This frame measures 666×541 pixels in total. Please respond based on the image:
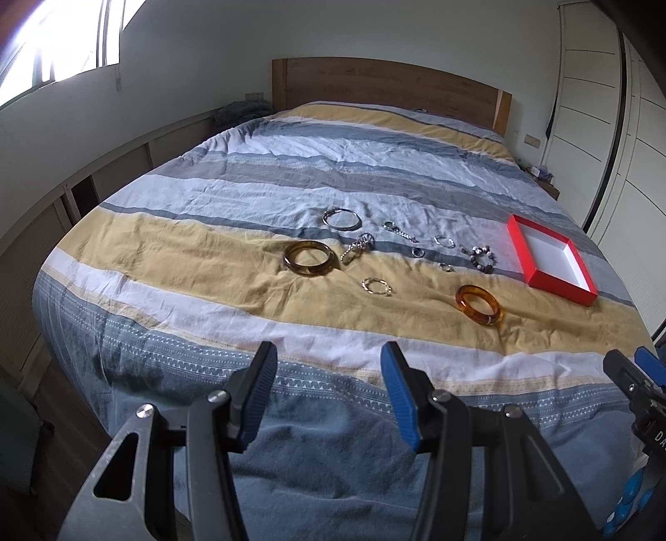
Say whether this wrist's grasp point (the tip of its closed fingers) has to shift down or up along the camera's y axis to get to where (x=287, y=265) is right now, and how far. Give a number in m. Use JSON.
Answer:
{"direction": "up", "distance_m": 0.056}

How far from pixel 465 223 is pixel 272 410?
52.4 cm

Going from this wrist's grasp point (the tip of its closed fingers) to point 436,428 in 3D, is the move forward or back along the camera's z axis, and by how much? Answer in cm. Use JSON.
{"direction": "back", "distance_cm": 6.6}

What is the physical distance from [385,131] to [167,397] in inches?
55.62

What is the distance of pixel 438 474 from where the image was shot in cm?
4.4

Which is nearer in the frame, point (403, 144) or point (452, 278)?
point (452, 278)

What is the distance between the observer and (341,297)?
1.074 ft

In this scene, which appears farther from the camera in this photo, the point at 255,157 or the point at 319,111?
the point at 319,111

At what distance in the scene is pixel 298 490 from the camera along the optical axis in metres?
0.165

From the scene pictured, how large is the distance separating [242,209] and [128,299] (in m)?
0.288

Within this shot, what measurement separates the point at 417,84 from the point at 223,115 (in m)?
1.482

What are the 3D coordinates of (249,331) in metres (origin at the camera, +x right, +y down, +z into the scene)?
(-0.094, 0.060, 0.284)

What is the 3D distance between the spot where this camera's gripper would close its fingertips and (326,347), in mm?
151

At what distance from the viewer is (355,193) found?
55.6 cm

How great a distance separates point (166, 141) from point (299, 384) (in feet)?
5.876

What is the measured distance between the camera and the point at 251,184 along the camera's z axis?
0.587 m

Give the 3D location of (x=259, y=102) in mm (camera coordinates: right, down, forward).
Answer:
(-560, -1425, 1640)

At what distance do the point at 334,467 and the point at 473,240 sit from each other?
1.542 feet

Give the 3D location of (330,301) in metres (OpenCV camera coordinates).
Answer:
(0.001, 0.027, 0.320)

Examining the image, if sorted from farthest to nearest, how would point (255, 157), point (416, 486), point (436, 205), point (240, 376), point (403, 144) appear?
point (403, 144)
point (255, 157)
point (436, 205)
point (416, 486)
point (240, 376)

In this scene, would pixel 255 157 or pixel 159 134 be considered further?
pixel 159 134

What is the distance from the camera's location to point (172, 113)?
3.910 feet

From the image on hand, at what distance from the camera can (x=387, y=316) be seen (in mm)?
311

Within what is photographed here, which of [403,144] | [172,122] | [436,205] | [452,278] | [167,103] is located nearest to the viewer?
[452,278]

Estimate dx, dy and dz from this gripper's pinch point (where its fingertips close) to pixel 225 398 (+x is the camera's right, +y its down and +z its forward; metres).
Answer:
(-0.033, 0.003, -0.059)

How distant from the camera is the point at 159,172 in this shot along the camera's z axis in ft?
2.114

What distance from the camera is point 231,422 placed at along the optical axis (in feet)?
0.216
